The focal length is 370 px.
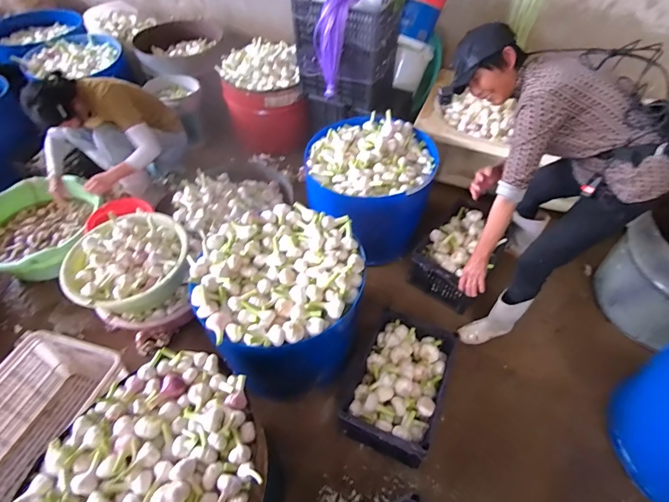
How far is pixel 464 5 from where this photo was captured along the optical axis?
6.499ft

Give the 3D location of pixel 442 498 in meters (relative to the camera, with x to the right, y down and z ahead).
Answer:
(0.363, 0.831, 1.249)

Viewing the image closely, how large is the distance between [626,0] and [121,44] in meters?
2.729

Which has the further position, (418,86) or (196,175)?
(418,86)

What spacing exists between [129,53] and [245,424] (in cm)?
235.3

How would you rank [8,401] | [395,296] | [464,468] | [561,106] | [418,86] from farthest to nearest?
1. [418,86]
2. [395,296]
3. [464,468]
4. [8,401]
5. [561,106]

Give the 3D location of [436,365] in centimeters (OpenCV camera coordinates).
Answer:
(36.2, 40.8, 131.8)

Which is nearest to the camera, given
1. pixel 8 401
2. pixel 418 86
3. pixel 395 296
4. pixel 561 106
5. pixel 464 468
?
pixel 561 106

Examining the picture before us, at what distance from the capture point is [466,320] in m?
1.662

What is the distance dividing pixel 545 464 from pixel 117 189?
2.190 meters

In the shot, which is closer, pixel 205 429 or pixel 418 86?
pixel 205 429

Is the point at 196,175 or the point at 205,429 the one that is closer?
the point at 205,429

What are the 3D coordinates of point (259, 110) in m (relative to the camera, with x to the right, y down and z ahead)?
(-0.430, -0.806, 2.130)

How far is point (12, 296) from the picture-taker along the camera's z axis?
1.633 m

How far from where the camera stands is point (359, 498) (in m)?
1.220

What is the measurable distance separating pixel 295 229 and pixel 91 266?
765 millimetres

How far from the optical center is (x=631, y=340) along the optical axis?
5.486 ft

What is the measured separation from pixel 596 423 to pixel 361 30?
1868mm

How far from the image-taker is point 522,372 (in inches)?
59.14

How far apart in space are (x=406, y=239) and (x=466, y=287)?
509mm

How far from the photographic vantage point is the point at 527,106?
105.0 centimetres

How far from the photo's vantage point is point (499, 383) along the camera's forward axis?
1531 millimetres

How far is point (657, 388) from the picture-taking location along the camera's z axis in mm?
1198
